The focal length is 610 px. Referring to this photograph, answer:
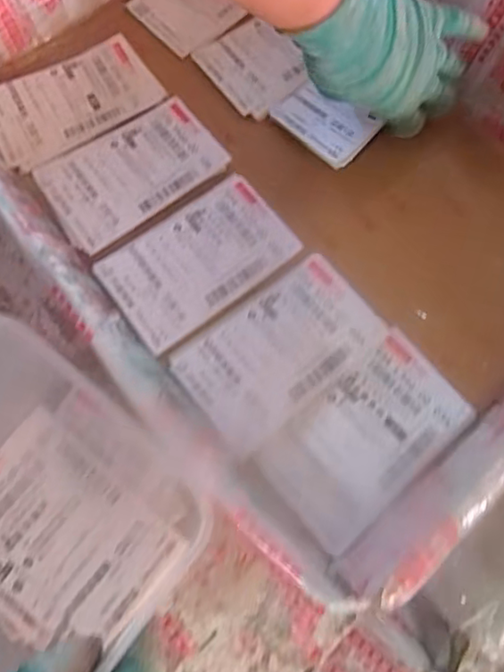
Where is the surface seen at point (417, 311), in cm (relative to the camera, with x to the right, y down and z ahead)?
(12.1, -2.1, 45.3)

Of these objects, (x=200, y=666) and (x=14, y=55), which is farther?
(x=14, y=55)

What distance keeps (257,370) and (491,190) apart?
0.24m

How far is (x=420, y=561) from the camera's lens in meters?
0.30

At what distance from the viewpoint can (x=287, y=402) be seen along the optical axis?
0.42 meters

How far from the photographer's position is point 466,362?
1.455 feet

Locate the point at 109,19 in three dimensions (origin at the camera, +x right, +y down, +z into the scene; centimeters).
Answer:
(-12.5, -27.8, 49.7)

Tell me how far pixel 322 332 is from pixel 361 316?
32 mm

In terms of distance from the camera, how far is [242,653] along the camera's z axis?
0.42 metres

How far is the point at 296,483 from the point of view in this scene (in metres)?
0.41

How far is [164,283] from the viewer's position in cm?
43.6

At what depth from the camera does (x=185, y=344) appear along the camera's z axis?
42.6 centimetres

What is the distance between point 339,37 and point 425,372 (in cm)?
23.1

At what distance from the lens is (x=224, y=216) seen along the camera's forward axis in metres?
0.45

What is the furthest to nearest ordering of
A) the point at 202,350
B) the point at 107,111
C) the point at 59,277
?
the point at 107,111 → the point at 202,350 → the point at 59,277

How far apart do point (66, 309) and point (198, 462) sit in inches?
5.11

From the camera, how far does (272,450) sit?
1.361 feet

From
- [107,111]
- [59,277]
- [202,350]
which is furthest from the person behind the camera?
[107,111]

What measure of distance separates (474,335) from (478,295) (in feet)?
0.10

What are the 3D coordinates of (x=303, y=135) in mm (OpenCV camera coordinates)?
(41, -163, 471)

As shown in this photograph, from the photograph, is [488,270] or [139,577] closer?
[139,577]

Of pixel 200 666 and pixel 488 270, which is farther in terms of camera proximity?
pixel 488 270

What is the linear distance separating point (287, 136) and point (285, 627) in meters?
0.35
